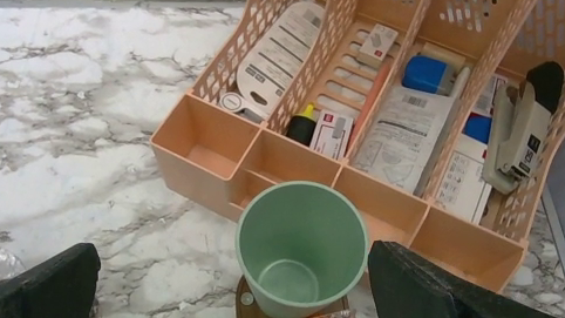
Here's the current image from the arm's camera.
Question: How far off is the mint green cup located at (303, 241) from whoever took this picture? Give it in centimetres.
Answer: 38.8 centimetres from the camera.

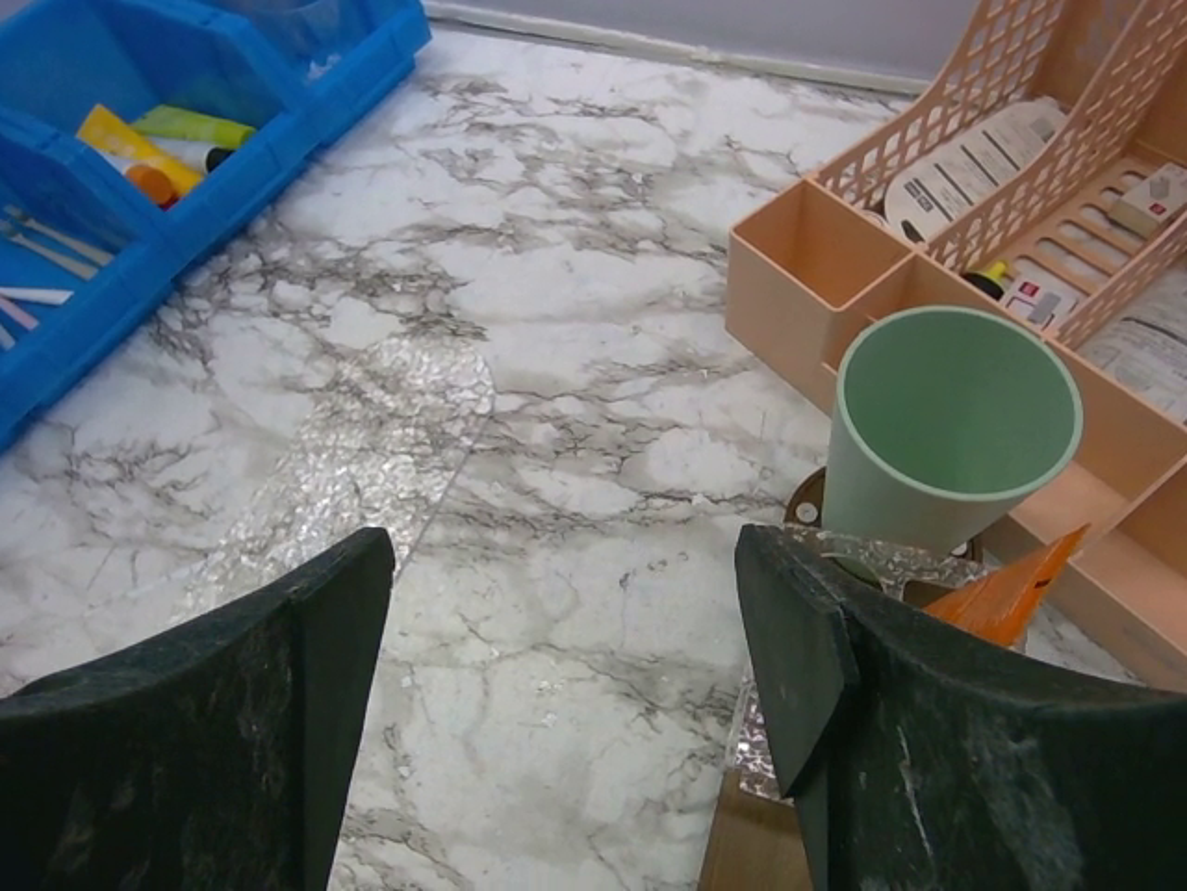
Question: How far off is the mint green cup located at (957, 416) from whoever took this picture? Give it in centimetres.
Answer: 33.0 centimetres from the camera.

